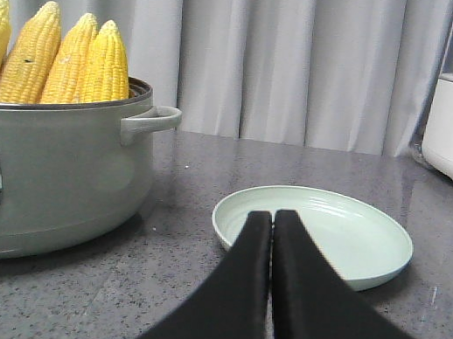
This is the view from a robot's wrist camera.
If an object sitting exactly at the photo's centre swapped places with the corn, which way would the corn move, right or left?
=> right
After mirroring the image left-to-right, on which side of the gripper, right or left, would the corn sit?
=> right
